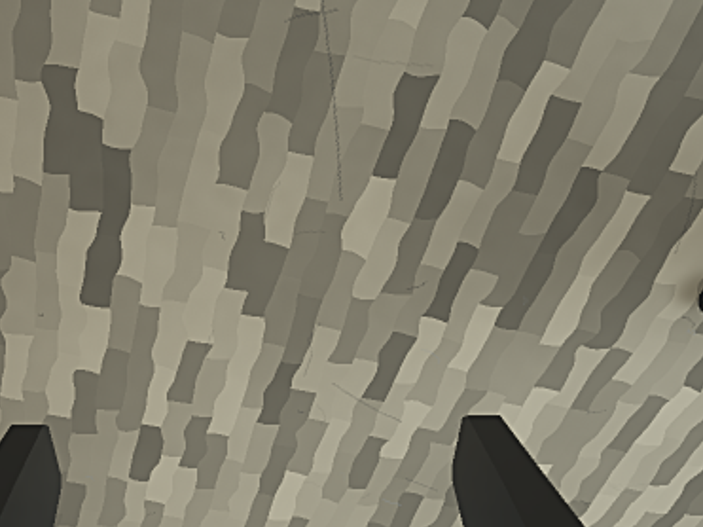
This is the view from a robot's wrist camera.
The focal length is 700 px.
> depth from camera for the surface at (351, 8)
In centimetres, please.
24.7 centimetres
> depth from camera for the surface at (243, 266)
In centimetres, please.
28.8 centimetres
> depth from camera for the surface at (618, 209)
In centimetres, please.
29.9 centimetres
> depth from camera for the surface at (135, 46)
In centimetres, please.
24.1 centimetres
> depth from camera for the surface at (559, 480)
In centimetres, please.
37.5 centimetres
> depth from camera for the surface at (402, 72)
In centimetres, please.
26.0 centimetres
